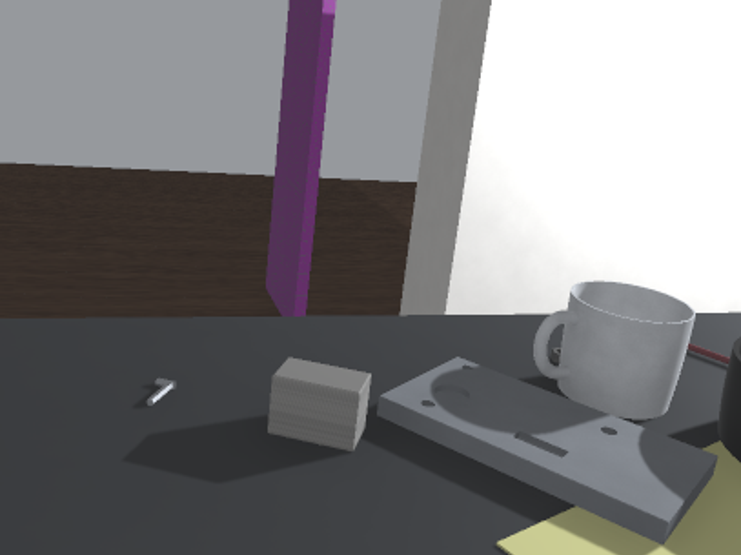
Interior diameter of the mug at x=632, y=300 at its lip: 3.5in
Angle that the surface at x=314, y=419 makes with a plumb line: 0°
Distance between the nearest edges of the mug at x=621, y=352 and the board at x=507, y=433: 0.7in
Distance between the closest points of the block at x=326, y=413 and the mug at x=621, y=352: 5.8in
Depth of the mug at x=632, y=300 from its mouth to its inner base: 3.0in
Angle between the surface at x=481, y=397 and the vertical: 90°
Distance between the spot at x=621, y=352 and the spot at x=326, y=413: 8.9in
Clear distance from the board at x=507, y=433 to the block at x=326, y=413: 0.8in
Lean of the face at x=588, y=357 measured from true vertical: 3°
